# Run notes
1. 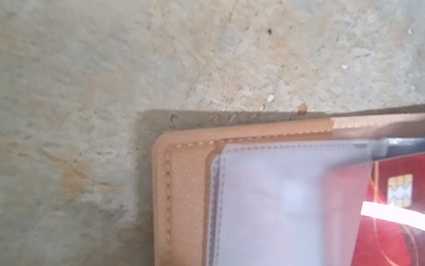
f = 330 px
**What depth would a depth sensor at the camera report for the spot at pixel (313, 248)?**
10.5 centimeters

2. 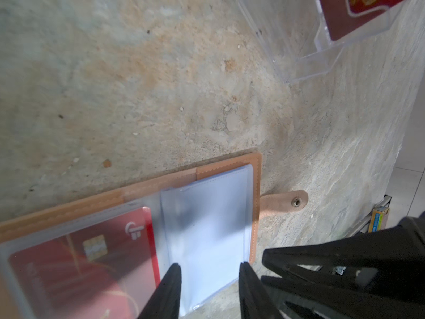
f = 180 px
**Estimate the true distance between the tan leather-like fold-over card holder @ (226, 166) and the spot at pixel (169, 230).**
5.5 centimeters

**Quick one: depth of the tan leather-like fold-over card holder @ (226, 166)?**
12.8 centimeters

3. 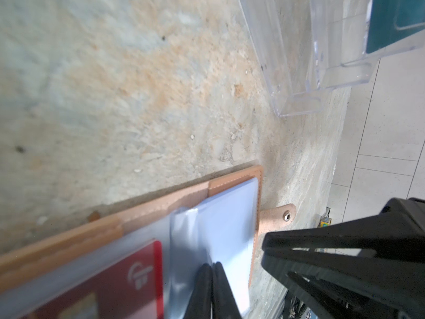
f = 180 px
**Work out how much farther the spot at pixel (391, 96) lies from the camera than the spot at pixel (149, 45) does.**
43.2 centimeters

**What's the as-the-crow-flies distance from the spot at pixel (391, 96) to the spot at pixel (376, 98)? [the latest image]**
2.8 centimeters

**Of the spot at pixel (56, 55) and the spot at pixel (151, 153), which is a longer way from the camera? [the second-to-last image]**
the spot at pixel (151, 153)

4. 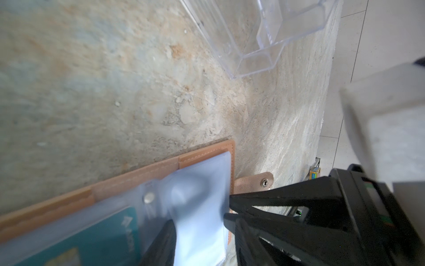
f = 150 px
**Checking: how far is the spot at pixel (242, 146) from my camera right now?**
14.7 centimeters

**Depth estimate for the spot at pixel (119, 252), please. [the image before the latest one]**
5.8 centimeters

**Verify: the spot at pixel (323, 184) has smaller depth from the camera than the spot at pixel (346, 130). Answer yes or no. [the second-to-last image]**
yes

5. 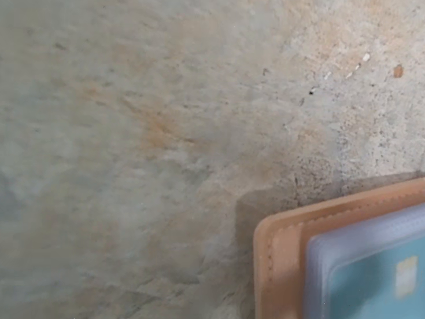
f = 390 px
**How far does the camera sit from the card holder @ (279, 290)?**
10.9 centimeters

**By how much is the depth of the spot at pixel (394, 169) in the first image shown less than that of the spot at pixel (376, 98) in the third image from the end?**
40.4 centimeters

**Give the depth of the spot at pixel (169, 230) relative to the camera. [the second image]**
10.8 centimeters

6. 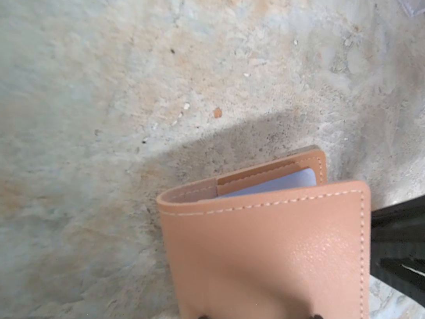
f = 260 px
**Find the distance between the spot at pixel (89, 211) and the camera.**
9.5 centimeters

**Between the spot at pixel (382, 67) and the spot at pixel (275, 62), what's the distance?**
7.3 centimeters

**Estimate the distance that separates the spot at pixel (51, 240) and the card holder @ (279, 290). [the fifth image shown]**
5.5 centimeters

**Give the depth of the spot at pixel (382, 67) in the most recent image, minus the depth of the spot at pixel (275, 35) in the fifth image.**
4.3 centimeters

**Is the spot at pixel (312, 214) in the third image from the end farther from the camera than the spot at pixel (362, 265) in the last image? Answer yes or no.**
yes

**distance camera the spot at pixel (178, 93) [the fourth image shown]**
8.7 centimeters

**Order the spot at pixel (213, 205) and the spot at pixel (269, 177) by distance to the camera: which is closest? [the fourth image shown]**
the spot at pixel (213, 205)

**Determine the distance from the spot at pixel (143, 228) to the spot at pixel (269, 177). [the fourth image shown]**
12.8 centimeters

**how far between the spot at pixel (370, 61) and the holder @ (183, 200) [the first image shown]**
7.4 centimeters

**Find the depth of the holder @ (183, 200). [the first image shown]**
8.6 centimeters

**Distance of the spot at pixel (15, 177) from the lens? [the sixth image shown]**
8.8 centimeters

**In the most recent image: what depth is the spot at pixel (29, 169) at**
8.9 centimeters

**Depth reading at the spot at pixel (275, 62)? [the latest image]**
11.3 centimeters

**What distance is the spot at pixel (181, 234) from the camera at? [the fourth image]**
10.6 centimeters

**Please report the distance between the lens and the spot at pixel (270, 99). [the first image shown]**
9.6 centimeters

